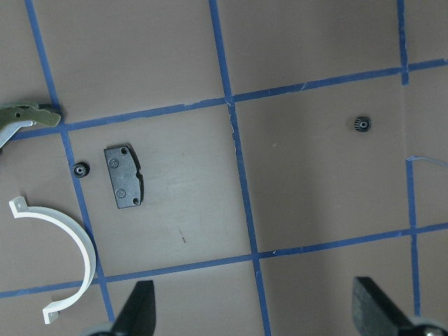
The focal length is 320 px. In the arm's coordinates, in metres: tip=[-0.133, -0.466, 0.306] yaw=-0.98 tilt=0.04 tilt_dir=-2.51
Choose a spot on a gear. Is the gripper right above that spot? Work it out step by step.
Gear: at (362, 124)
Where the gripper would land: (235, 175)
Gap right in the picture ≈ 0.180 m
Gap up in the picture ≈ 0.071 m
Picture right, in the arm's axes = (cos(yaw), sin(yaw)) = (cos(-0.98), sin(-0.98)) = (0.557, -0.830)
Picture up, in the arm's axes = (-sin(yaw), cos(yaw)) = (0.830, 0.557)
Move = gap right * picture right + gap up * picture up = 0.180 * (0.557, -0.830) + 0.071 * (0.830, 0.557) = (0.159, -0.110) m
Goal = tip + move = (-0.133, -0.466) + (0.159, -0.110) = (0.026, -0.576) m
Length of the move = sqrt(0.159^2 + (-0.110)^2) = 0.193 m
Lined up (within 0.02 m)? 0.193 >= 0.02, so no
